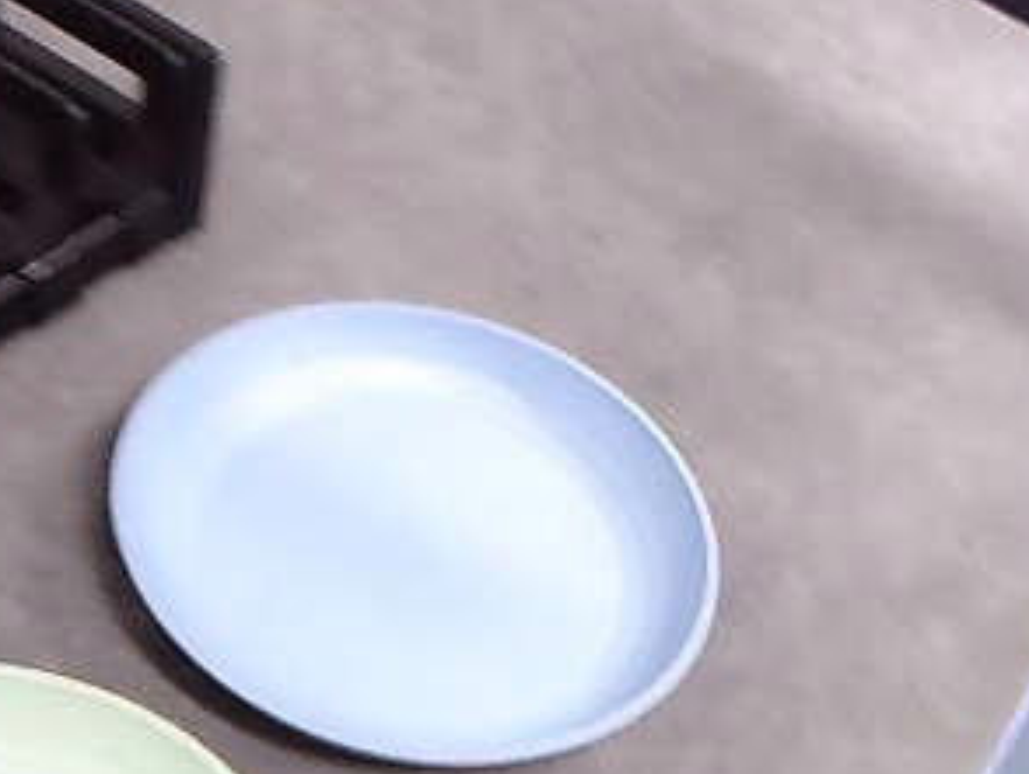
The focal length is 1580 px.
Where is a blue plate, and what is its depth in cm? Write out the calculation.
Pixel: (418, 530)
Endpoints: (106, 492), (719, 579)
Span in the image = √((719 - 106)² + (579 - 492)²) = 619 px
Real span ≈ 20.4 cm
Depth = focal length × real span / span in the image = 1580 × 20.4 / 619 = 52.1 cm
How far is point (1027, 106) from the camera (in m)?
0.84
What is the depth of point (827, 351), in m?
0.66
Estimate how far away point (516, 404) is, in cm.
58.9
